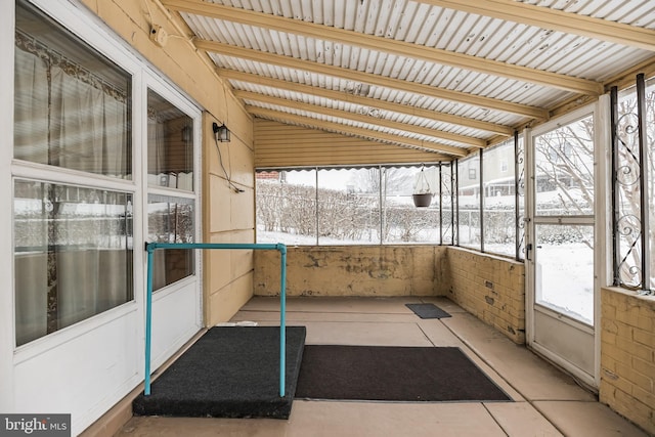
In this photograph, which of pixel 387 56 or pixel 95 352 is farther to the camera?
pixel 387 56

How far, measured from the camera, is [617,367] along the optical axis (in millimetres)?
2508

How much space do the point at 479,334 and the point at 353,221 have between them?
10.5 ft

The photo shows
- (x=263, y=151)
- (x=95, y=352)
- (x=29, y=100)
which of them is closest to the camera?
(x=29, y=100)

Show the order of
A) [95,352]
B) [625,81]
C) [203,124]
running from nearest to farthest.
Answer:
[95,352]
[625,81]
[203,124]

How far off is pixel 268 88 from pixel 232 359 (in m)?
3.96

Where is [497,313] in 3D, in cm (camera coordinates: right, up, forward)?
(243, -135, 433)

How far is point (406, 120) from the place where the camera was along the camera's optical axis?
5.18 m

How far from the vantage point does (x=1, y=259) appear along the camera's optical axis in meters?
1.52

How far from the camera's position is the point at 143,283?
2.67 metres

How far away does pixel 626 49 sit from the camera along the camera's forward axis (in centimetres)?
236

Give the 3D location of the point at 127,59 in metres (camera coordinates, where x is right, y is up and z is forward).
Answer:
(-1.64, 1.30, 2.50)

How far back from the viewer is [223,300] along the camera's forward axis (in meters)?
4.51

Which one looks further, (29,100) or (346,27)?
(346,27)

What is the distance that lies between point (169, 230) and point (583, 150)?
4339mm

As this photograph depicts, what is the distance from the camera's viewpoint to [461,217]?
239 inches

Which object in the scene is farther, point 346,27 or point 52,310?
point 346,27

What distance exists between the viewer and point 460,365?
3.29 meters

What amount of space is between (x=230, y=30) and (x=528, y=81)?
3.11 meters

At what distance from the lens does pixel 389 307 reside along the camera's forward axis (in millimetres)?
5488

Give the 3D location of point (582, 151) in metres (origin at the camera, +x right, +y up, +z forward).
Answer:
(2.57, 0.67, 3.06)

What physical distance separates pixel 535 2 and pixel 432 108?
7.63 ft

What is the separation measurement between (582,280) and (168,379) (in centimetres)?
406
